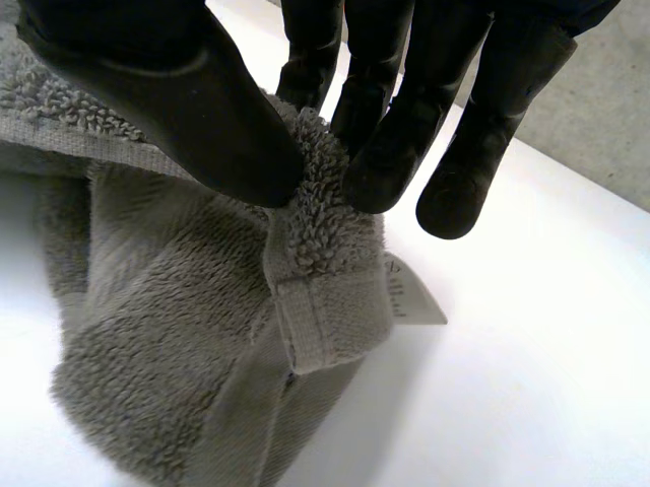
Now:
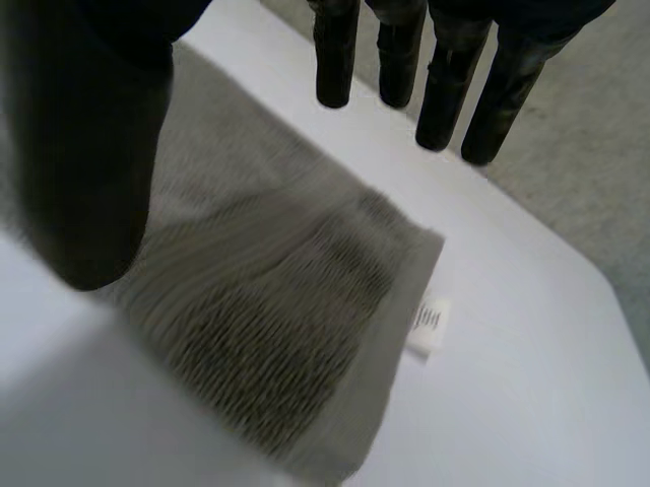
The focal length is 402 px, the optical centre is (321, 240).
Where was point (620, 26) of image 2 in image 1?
out of view
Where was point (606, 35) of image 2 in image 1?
out of view
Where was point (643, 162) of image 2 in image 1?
out of view
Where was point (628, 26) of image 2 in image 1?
out of view
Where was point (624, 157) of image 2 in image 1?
out of view
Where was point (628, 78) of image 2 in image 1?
out of view
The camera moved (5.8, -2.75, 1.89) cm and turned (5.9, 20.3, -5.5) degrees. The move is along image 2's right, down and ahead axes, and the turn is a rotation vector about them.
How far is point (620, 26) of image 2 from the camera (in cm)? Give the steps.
In image 1: out of view, so can't triangulate
Estimated depth ≈ 48.1 cm
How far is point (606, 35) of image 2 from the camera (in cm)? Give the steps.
In image 1: out of view, so can't triangulate
Estimated depth ≈ 48.7 cm
